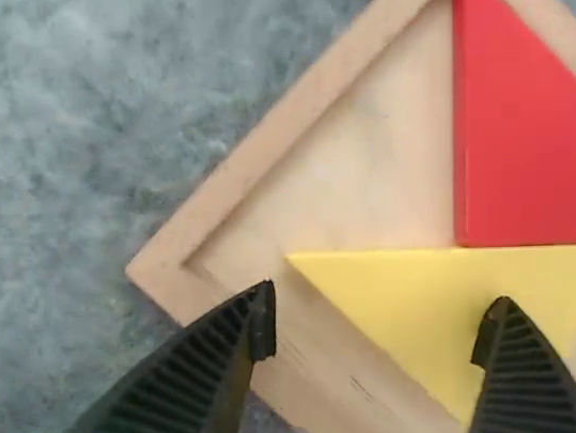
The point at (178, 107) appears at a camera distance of one hundred thirty millimetres.
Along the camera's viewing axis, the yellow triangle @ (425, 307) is one hundred twenty-seven millimetres out.
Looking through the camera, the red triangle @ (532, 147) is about one hundred twenty-four millimetres away.
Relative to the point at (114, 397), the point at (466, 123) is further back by thirty-seven millimetres.
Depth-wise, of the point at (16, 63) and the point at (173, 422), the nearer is the point at (173, 422).
